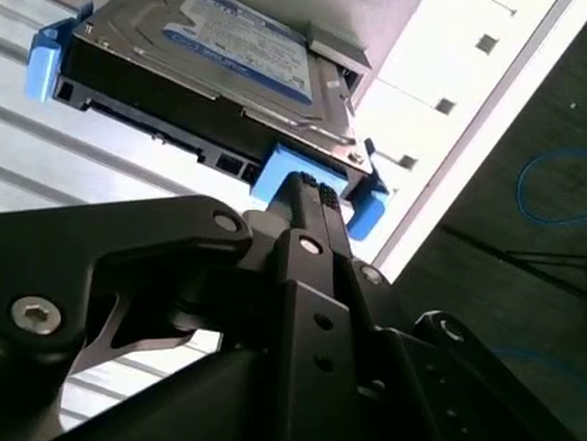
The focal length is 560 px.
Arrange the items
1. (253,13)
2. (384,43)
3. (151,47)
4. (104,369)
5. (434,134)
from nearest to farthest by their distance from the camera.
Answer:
(151,47) → (253,13) → (384,43) → (434,134) → (104,369)

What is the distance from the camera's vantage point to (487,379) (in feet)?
0.357

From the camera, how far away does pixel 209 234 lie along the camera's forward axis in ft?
0.353

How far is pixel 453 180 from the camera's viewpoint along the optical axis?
35.9 centimetres

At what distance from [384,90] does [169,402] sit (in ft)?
0.930

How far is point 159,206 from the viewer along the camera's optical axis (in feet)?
0.356

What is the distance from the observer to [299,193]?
0.501 ft

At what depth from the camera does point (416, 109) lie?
33.6cm

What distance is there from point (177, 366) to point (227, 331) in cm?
34.3

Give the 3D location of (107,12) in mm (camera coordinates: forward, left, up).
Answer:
(181, 61, 67)

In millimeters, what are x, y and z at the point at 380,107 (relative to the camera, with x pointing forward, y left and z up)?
(334, -50, 66)

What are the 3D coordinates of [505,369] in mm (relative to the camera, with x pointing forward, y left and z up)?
(116, -43, -31)

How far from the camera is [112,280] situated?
9.3cm

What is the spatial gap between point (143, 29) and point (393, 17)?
161 millimetres

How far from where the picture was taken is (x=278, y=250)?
0.119 meters

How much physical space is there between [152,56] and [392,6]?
6.71 inches

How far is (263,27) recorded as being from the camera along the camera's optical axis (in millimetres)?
267

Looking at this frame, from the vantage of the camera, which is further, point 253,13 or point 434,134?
point 434,134

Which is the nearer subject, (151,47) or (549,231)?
(151,47)

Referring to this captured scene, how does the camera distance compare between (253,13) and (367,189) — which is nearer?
(367,189)

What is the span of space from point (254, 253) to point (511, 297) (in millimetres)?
1426

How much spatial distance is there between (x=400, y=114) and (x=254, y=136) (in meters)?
0.181

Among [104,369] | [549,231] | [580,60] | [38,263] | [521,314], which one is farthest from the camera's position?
[521,314]
